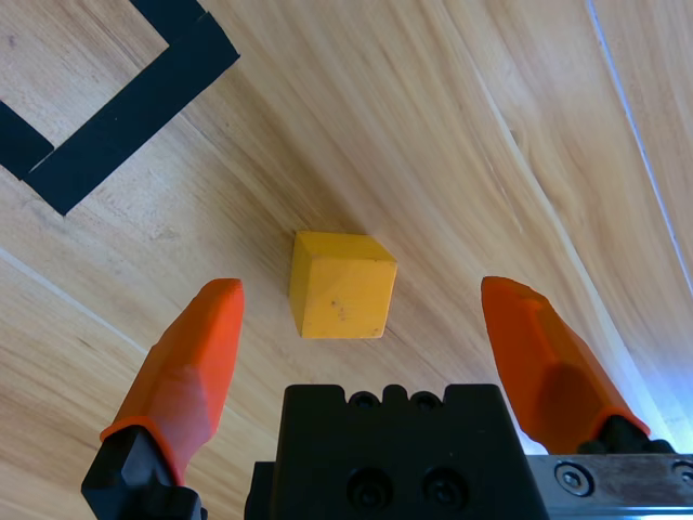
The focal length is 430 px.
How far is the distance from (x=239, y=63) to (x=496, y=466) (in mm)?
177

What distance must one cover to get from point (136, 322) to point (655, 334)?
0.36m

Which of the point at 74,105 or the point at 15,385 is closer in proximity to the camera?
the point at 74,105

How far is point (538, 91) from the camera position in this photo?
0.22 m

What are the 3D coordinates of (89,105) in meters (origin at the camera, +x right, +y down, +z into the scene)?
(-0.104, -0.066, 0.169)

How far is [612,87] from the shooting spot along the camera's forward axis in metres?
0.23

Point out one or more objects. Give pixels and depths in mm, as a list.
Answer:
- tape (119, 118): 174 mm
- yellow cube (341, 284): 187 mm

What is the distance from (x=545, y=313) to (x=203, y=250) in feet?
0.50

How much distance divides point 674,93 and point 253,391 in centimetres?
30.0

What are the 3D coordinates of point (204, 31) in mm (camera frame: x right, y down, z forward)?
(-58, -97, 172)

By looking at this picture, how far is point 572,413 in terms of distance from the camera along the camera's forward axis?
0.335ft

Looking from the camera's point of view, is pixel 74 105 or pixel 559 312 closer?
pixel 74 105

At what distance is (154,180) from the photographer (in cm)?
18.6

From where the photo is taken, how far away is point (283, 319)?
22.9 centimetres

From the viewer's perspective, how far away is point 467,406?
3.07 inches

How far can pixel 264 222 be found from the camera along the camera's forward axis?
0.21 meters

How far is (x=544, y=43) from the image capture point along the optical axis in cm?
21.4

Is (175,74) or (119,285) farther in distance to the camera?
(119,285)
